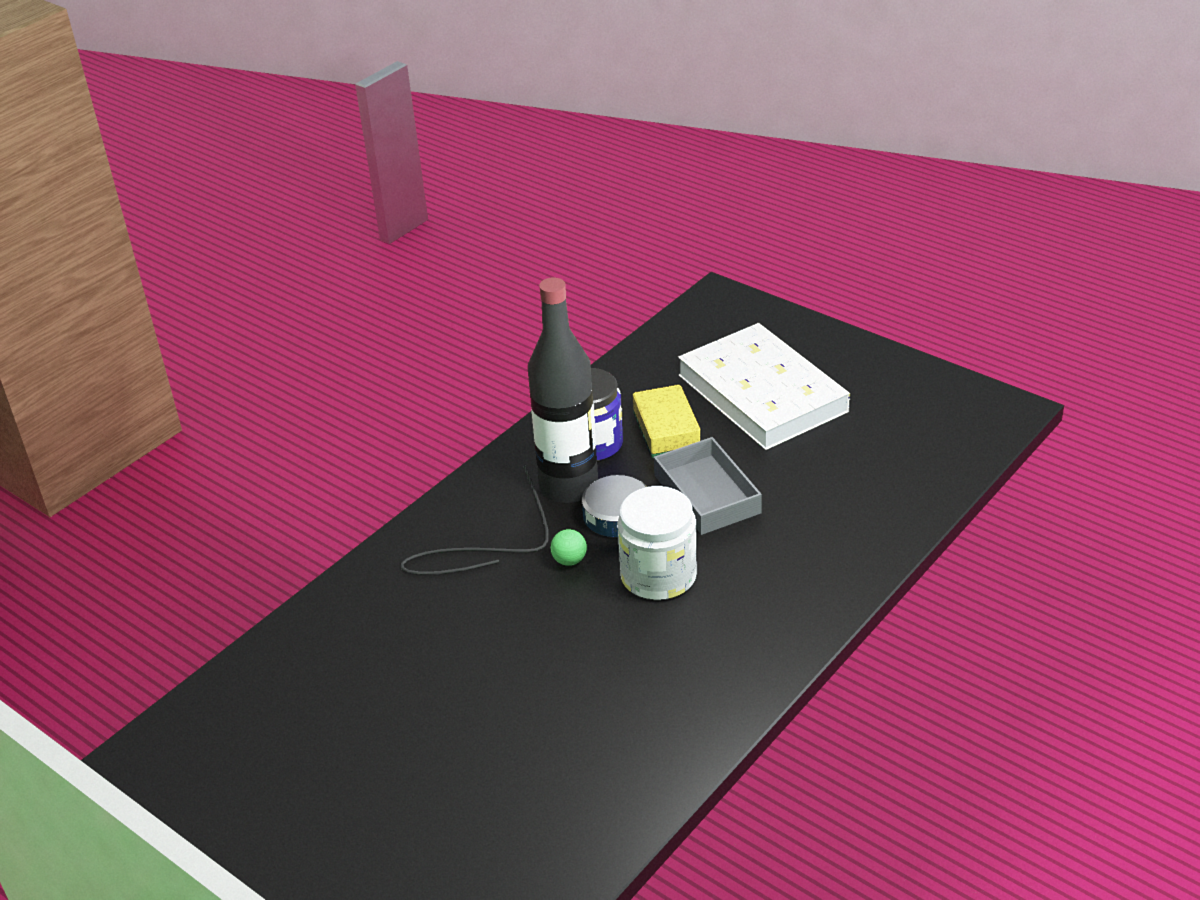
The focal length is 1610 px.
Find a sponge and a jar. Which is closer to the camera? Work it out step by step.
Sponge: pixel (665, 419), depth ≈ 208.1 cm
Jar: pixel (657, 543), depth ≈ 181.6 cm
Comparison: 181.6 < 208.1
Closer: jar
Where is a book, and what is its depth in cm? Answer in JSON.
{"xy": [763, 385], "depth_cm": 213.1}
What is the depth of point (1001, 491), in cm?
338.1
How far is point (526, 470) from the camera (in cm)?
206.3
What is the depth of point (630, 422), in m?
2.135
